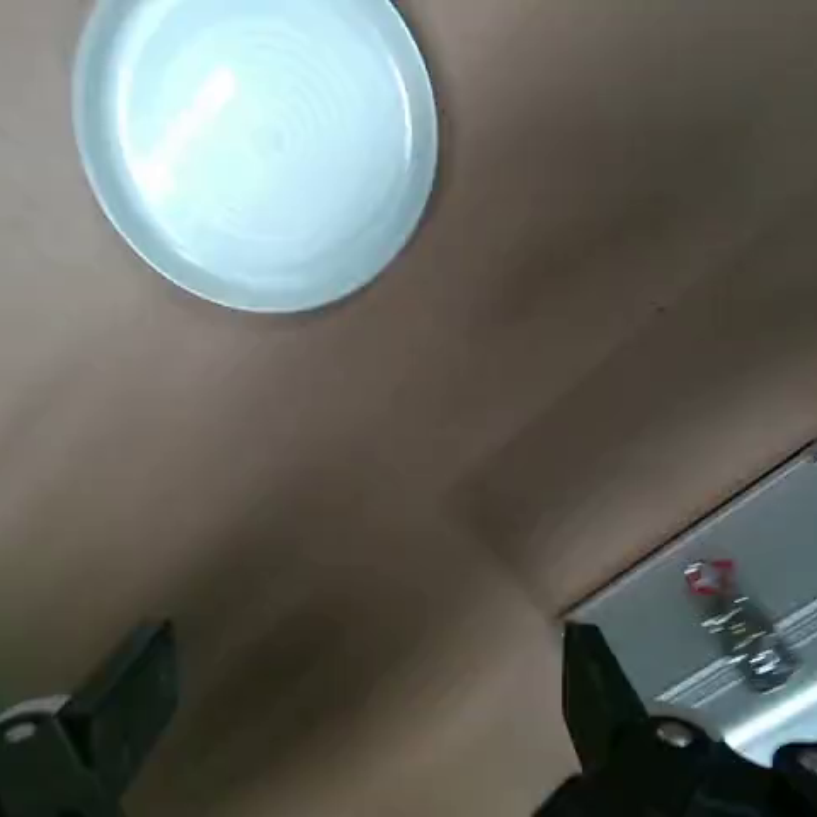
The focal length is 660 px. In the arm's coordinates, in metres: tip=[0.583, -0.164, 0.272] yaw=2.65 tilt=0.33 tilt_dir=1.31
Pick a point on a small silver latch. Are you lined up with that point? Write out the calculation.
Small silver latch: at (754, 647)
Where the gripper would land: (366, 307)
Gap right in the image ≈ 0.222 m
Gap up in the image ≈ -0.179 m
Image right, in the arm's axes = (cos(yaw), sin(yaw)) = (cos(2.65), sin(2.65)) = (-0.882, 0.472)
Image up, in the arm's axes = (-sin(yaw), cos(yaw)) = (-0.472, -0.882)
Move = gap right × image right + gap up × image up = 0.222 × (-0.882, 0.472) + (-0.179) × (-0.472, -0.882) = (-0.111, 0.263) m
New position = tip + move = (0.583, -0.164) + (-0.111, 0.263) = (0.472, 0.099) m
Distance to move = √((-0.111)² + 0.263²) = 0.285 m
Lined up (within 0.02 m)? 0.285 ≥ 0.02, so no
